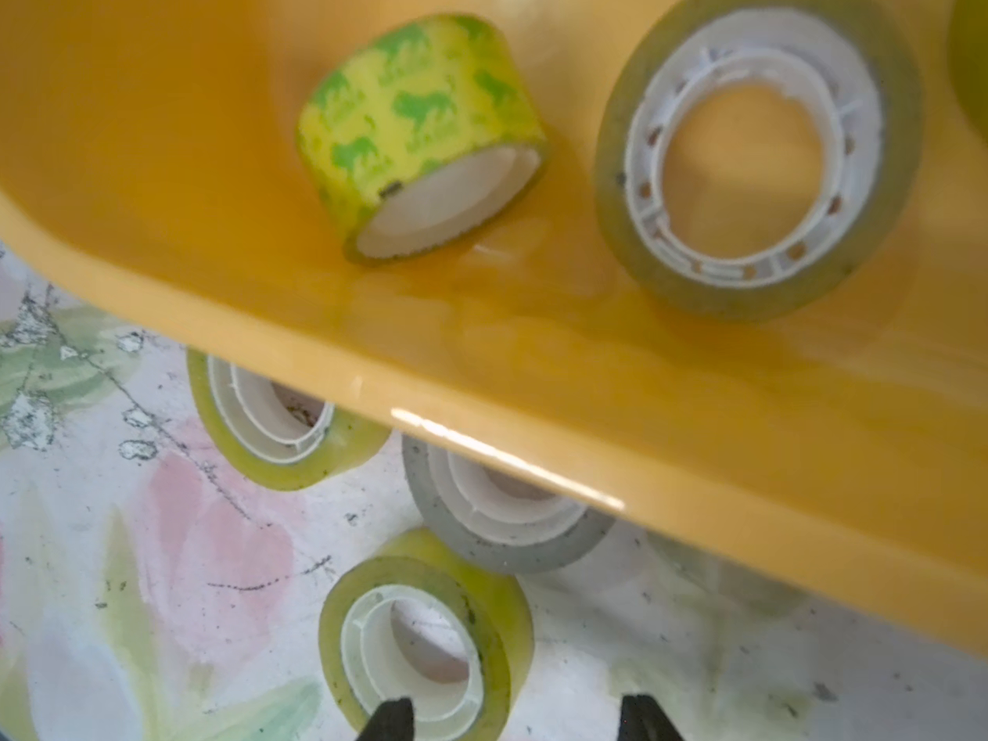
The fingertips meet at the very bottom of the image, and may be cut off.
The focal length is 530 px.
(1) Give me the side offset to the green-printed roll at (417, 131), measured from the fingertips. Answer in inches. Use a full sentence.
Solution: Taken left-right from the claw, the green-printed roll at (417, 131) is located 0.5 inches left.
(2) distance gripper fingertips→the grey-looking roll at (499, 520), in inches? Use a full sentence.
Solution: The gap from the gripper tips to the grey-looking roll at (499, 520) is around 1.4 inches.
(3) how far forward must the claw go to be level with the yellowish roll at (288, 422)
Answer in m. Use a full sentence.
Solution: Measured along the approach axis, the fingertips are short of the yellowish roll at (288, 422) by 0.051 meters.
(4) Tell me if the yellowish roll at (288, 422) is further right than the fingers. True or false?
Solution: False
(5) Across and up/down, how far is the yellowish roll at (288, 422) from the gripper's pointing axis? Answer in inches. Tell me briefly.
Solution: Move 2.1 inches left and 1.3 inches up.
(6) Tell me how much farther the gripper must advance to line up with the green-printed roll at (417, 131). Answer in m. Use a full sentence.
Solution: Only counting the approach direction, the green-printed roll at (417, 131) is forward of the fingertip plane by 0.022 meters.
